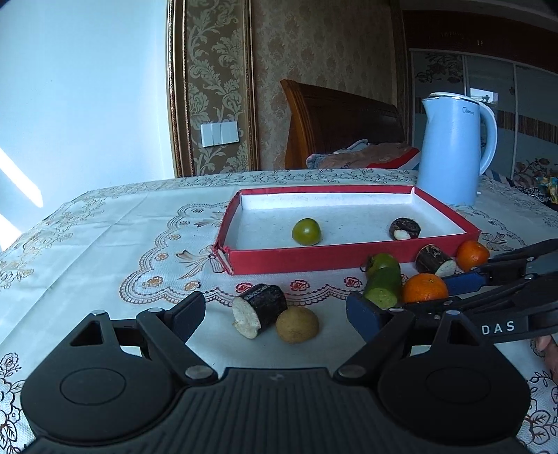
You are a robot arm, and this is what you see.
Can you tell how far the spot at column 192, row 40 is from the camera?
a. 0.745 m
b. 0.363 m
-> a
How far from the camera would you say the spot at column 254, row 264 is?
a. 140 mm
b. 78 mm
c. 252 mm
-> c
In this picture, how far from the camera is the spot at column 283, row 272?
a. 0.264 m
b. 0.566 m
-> a
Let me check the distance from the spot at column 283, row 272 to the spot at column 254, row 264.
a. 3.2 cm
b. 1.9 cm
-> a
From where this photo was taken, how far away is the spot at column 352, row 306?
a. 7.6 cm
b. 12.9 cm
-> b
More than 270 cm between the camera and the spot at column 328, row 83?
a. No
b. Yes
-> a
